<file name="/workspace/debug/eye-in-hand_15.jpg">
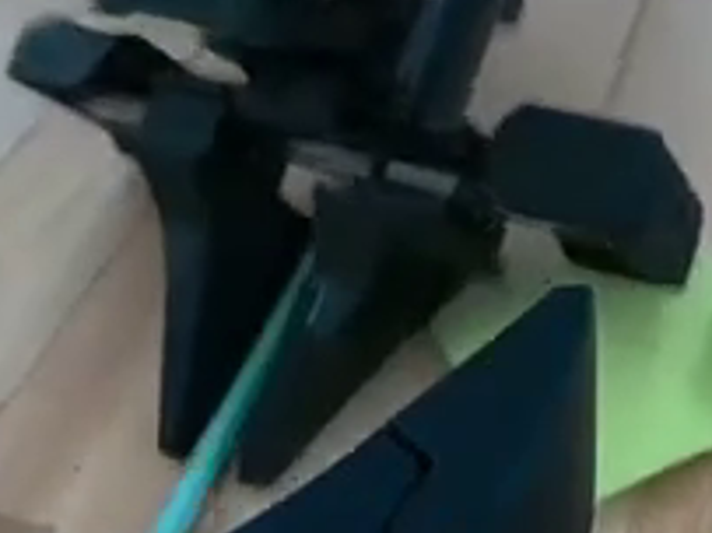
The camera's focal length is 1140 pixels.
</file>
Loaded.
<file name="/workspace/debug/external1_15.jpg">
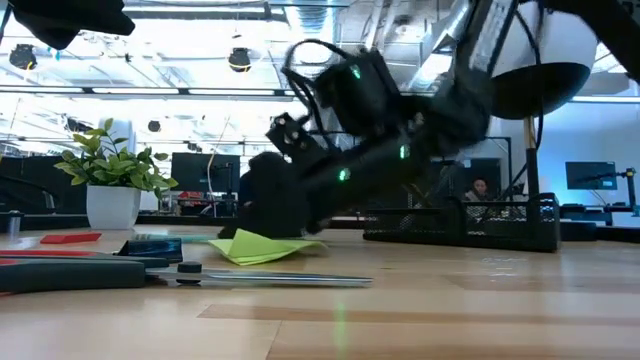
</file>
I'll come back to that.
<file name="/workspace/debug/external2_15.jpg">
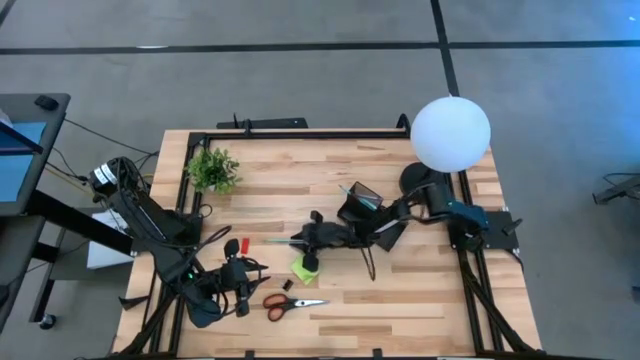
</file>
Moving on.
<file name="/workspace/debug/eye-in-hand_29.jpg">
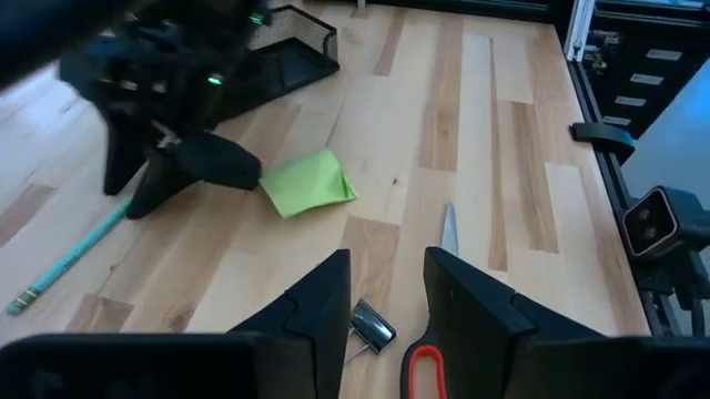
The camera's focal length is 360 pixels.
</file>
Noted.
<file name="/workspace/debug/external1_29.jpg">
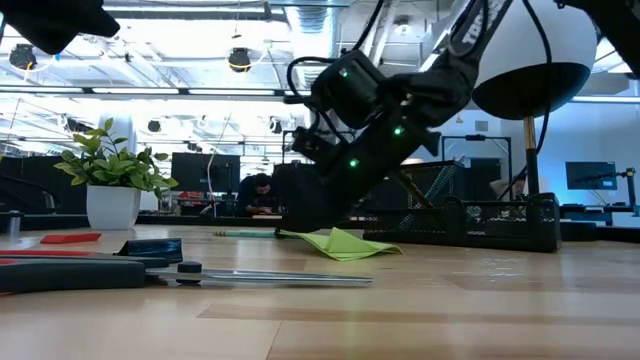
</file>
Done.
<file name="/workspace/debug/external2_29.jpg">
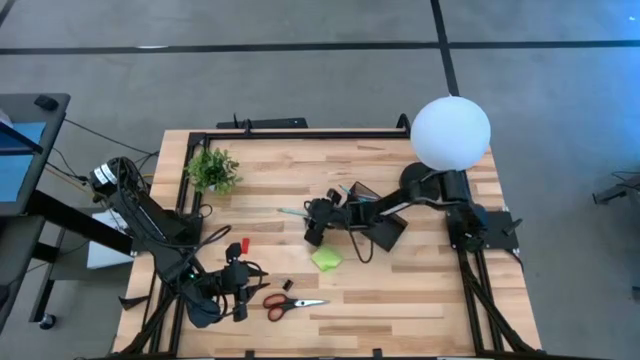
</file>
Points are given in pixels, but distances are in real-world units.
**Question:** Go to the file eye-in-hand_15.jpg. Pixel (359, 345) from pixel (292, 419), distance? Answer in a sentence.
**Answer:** Pixel (359, 345) and pixel (292, 419) are 2.4 centimetres apart.

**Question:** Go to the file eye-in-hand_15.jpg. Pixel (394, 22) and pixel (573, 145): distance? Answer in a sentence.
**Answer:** The direct distance between pixel (394, 22) and pixel (573, 145) works out to 5.2 centimetres.

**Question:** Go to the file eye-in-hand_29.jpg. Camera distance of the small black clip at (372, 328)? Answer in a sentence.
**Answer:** Seen from the camera, the small black clip at (372, 328) lies at a depth of 24.3 centimetres.

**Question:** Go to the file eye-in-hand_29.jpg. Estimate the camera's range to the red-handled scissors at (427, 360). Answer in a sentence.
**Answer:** The distance from the camera to the red-handled scissors at (427, 360) comes out to 23.8 centimetres.

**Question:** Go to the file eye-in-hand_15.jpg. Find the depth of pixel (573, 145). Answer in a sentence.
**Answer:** In camera coordinates, pixel (573, 145) has a depth of 26.8 centimetres.

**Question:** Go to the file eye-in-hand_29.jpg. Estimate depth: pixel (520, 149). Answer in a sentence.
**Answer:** Pixel (520, 149) sits 37.8 centimetres from the camera.

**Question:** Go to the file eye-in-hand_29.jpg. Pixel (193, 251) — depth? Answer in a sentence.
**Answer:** In camera coordinates, pixel (193, 251) has a depth of 28.8 centimetres.

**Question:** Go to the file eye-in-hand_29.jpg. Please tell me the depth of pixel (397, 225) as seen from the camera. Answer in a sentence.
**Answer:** The range from the camera to pixel (397, 225) is 31.0 centimetres.

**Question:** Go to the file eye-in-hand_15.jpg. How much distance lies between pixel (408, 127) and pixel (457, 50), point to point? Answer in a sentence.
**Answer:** In the real scene, pixel (408, 127) and pixel (457, 50) are separated by 2.4 centimetres, point to point.

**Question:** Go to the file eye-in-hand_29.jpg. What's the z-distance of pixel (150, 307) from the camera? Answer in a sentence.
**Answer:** The z-distance from the camera to pixel (150, 307) is 25.7 centimetres.

